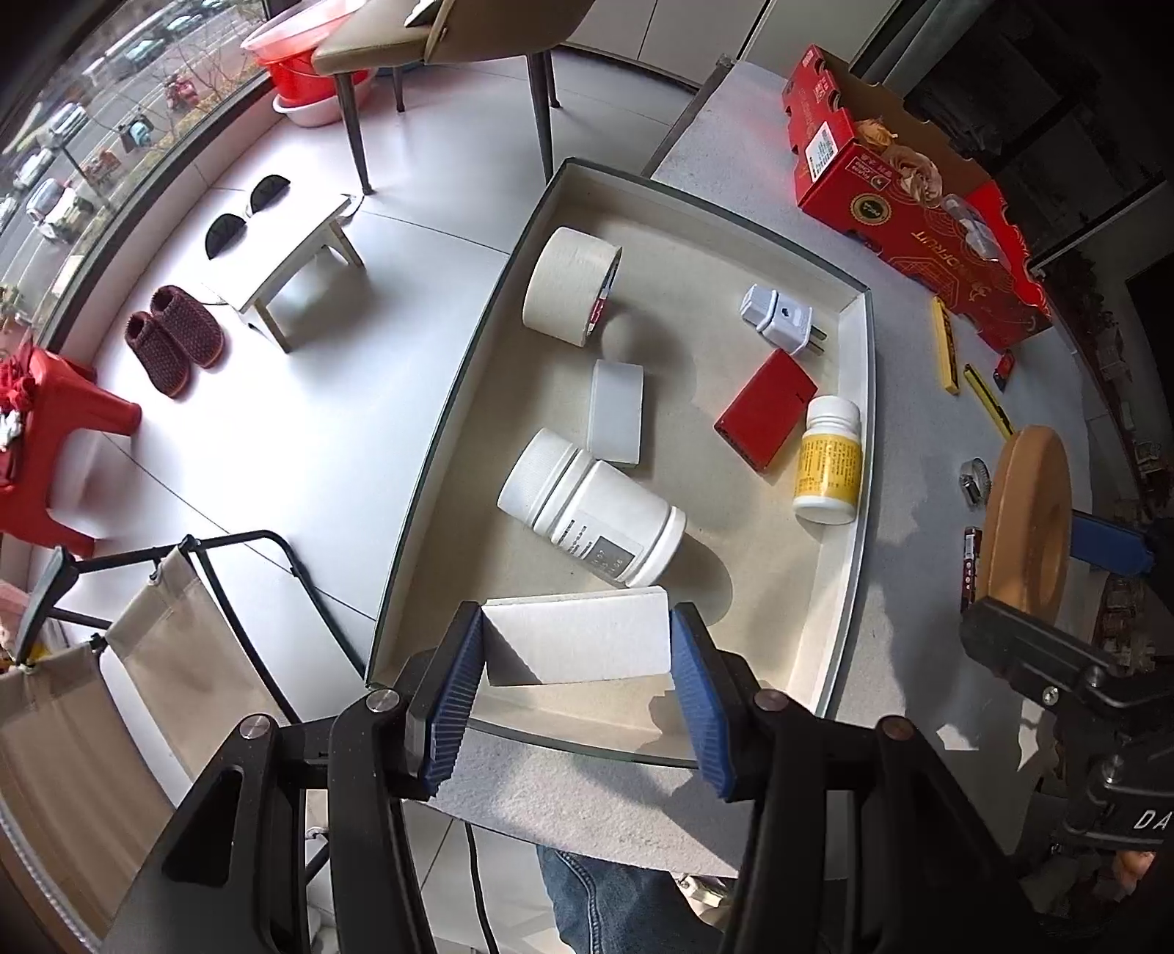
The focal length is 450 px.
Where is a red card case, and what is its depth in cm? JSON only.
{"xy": [767, 417], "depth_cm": 21.0}
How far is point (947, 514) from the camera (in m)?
0.241
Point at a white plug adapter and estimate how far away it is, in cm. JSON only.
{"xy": [777, 319], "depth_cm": 21.3}
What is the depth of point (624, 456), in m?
0.194
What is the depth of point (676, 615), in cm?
10.6
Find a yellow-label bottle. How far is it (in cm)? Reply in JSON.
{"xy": [828, 463], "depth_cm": 19.2}
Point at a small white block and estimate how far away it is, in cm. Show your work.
Position in the image: (617, 412)
Opposite edges: (589, 410), (642, 416)
Span in pixels = sqrt((642 - 589)**2 + (416 - 410)**2) = 53 px
Actual span ~ 2.4 cm
Depth = focal length * actual span / span in pixels = 450 * 2.4 / 53 = 20.4 cm
